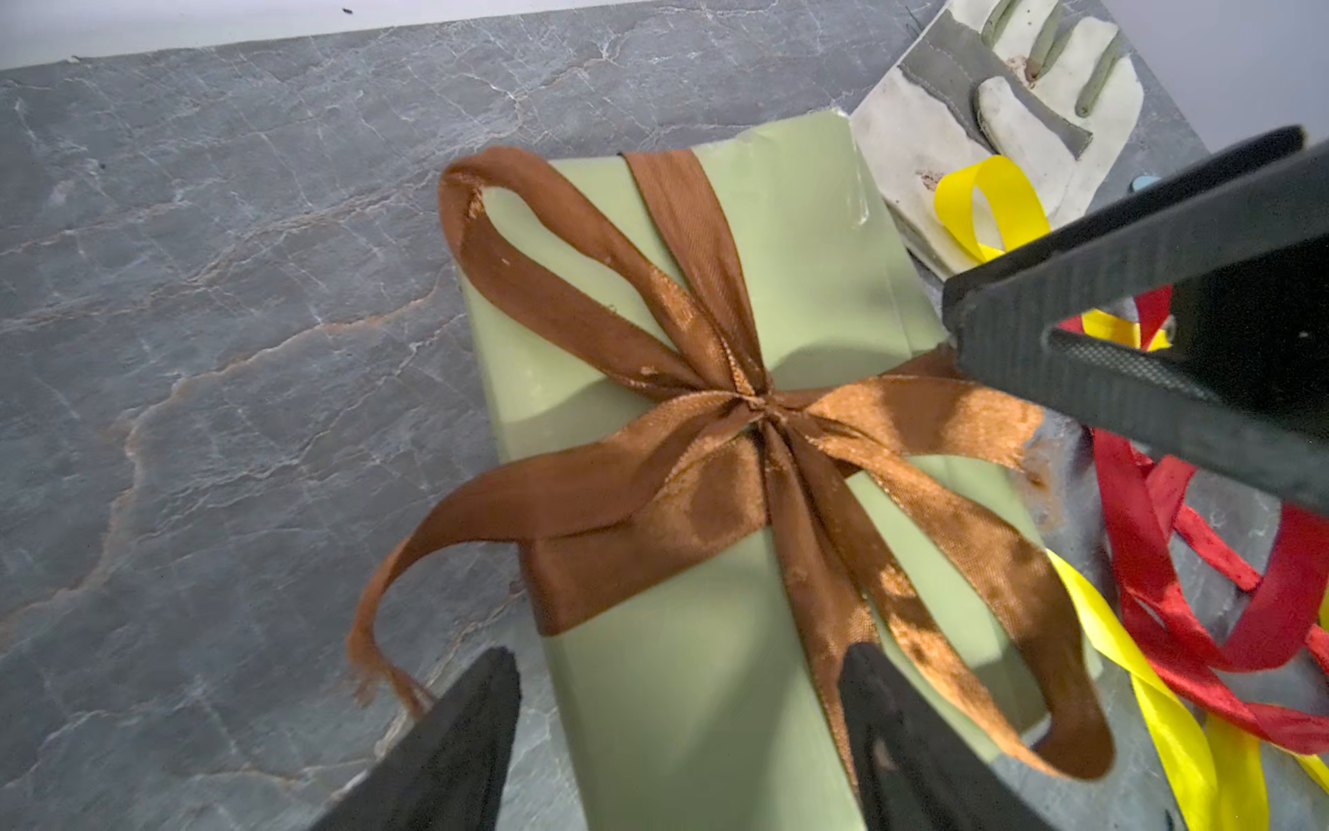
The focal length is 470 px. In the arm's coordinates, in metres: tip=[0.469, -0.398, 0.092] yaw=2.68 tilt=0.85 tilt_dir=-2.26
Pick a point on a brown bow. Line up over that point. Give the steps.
Brown bow: pixel (740, 454)
Spot straight below the gripper: (667, 671)
Gap right in the picture: about 0.018 m
Gap up in the picture: about 0.043 m
Picture right, in the arm's axes = (cos(yaw), sin(yaw)) = (cos(2.68), sin(2.68)) = (-0.895, 0.445)
Picture up, in the arm's axes = (-sin(yaw), cos(yaw)) = (-0.445, -0.895)
Move = gap right * picture right + gap up * picture up = 0.018 * (-0.895, 0.445) + 0.043 * (-0.445, -0.895) = (-0.035, -0.030) m
Target = tip + move = (0.469, -0.398) + (-0.035, -0.030) = (0.434, -0.428) m
Distance to move = sqrt((-0.035)^2 + (-0.030)^2) = 0.046 m
Lined up before the move (within 0.02 m)? 0.046 >= 0.02, so no
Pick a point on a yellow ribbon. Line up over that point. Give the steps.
Yellow ribbon: pixel (1211, 760)
Spot straight below the gripper: (667, 671)
Gap right in the picture: about 0.241 m
Gap up in the picture: about -0.046 m
Picture right, in the arm's axes = (cos(yaw), sin(yaw)) = (cos(2.68), sin(2.68)) = (-0.895, 0.445)
Picture up, in the arm's axes = (-sin(yaw), cos(yaw)) = (-0.445, -0.895)
Move = gap right * picture right + gap up * picture up = 0.241 * (-0.895, 0.445) + (-0.046) * (-0.445, -0.895) = (-0.195, 0.148) m
Target = tip + move = (0.469, -0.398) + (-0.195, 0.148) = (0.274, -0.250) m
Distance to move = sqrt((-0.195)^2 + 0.148^2) = 0.245 m
Lined up before the move (within 0.02 m)? 0.245 >= 0.02, so no
